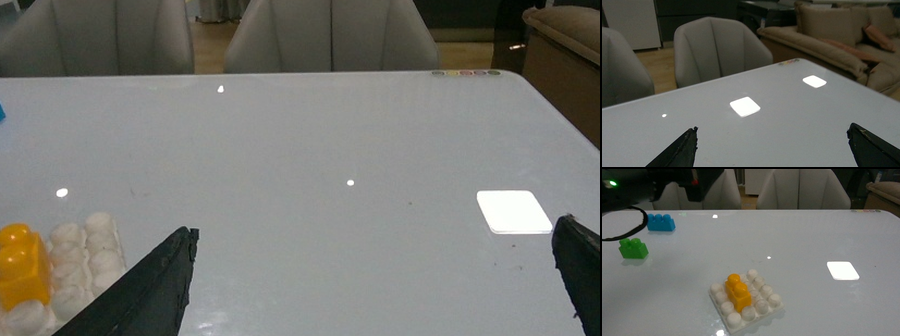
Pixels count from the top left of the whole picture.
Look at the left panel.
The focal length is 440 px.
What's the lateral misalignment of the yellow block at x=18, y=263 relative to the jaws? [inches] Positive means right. -10.3
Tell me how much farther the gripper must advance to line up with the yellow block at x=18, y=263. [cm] 18.0
